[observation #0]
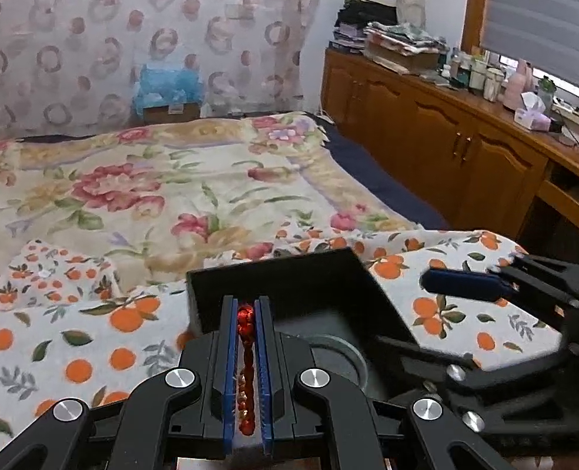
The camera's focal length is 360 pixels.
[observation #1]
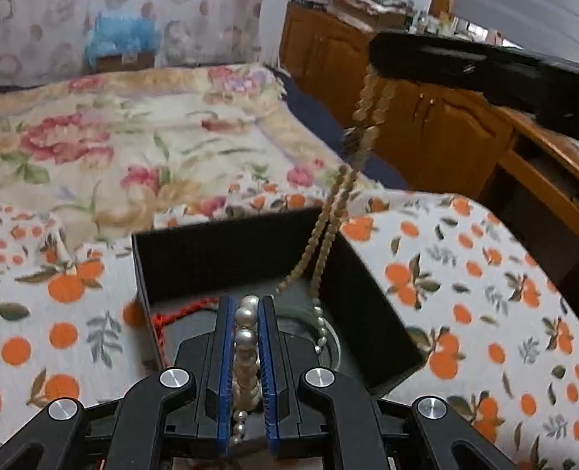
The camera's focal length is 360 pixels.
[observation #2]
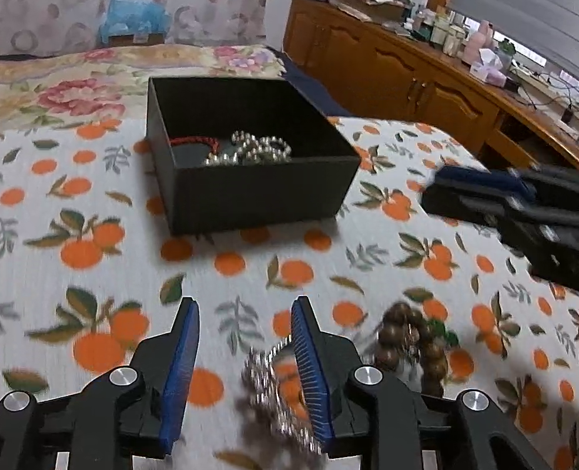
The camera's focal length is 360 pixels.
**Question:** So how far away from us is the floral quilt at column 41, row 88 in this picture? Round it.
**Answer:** About 0.9 metres.

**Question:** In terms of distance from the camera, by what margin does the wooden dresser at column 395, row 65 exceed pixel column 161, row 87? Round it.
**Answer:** About 1.2 metres.

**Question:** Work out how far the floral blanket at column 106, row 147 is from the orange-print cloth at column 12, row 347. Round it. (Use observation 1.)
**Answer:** About 0.8 metres.

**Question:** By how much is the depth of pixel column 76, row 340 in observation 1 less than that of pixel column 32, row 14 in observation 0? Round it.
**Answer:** 1.0 metres.

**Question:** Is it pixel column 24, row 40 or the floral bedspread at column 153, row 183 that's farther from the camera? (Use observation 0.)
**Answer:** Pixel column 24, row 40.

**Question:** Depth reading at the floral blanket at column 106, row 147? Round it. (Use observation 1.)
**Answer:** About 0.8 metres.

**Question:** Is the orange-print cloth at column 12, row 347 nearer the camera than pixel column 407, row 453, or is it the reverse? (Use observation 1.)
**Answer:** Pixel column 407, row 453.

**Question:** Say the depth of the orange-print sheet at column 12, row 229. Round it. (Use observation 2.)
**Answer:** About 0.2 metres.

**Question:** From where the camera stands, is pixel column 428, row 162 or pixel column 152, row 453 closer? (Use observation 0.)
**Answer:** Pixel column 152, row 453.

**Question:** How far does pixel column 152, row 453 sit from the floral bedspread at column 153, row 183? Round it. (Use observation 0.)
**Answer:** About 1.0 metres.

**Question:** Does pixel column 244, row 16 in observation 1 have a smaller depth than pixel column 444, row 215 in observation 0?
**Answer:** No.

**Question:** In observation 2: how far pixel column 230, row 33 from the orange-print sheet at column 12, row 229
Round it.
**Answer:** About 2.1 metres.

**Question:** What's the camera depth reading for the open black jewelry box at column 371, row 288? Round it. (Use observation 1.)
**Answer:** About 0.2 metres.

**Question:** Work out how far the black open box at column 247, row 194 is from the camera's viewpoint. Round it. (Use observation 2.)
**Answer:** About 0.2 metres.

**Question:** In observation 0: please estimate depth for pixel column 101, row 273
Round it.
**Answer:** About 0.6 metres.

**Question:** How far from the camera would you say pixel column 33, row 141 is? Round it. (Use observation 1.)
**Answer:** About 0.8 metres.

